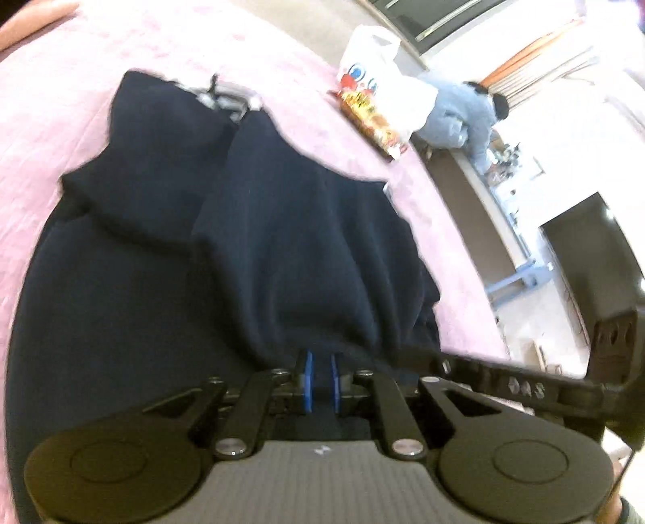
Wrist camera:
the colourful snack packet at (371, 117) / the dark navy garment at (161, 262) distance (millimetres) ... 685
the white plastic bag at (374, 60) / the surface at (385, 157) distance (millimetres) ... 442
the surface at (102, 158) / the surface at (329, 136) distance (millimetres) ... 448
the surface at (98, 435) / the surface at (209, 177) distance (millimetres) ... 246
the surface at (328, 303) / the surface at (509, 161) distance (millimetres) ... 2388
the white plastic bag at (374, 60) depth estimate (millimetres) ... 802
